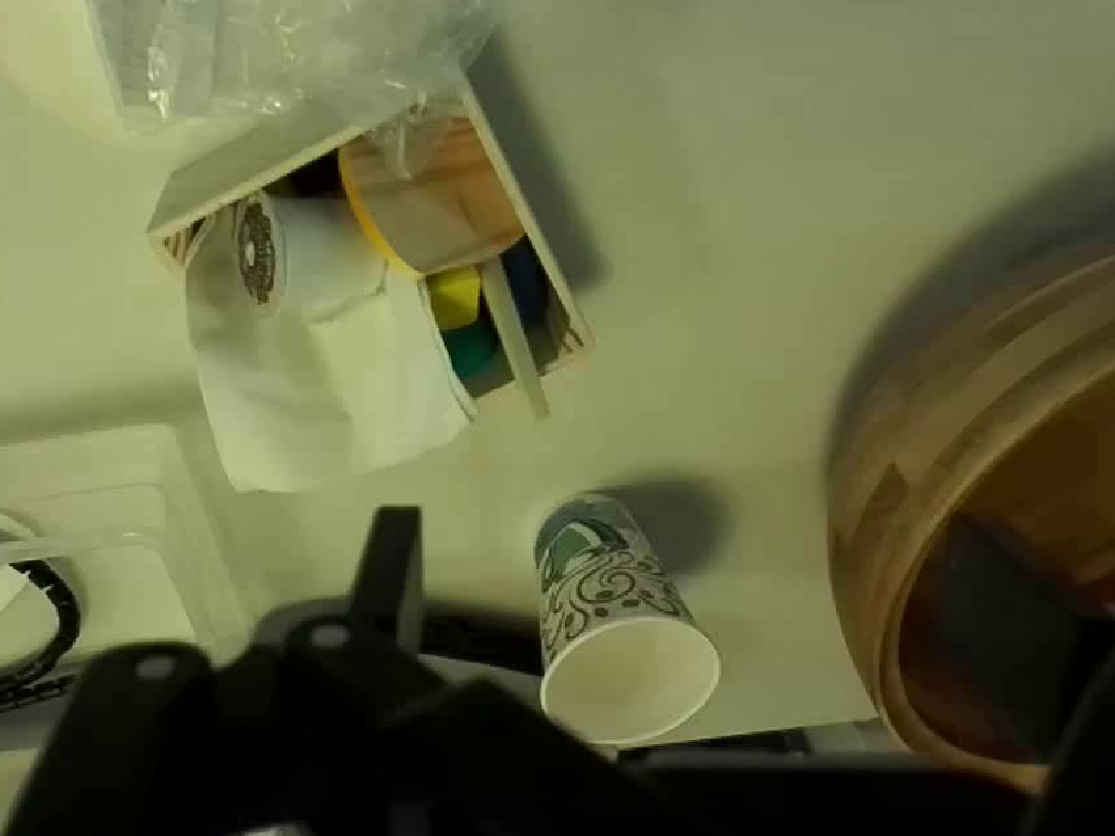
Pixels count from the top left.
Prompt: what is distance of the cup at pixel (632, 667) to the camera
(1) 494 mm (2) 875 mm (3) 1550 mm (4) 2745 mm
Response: 1

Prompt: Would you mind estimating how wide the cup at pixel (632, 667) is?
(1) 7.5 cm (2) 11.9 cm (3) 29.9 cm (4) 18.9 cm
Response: 1

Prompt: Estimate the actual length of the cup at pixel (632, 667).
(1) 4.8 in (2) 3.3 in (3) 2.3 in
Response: 1

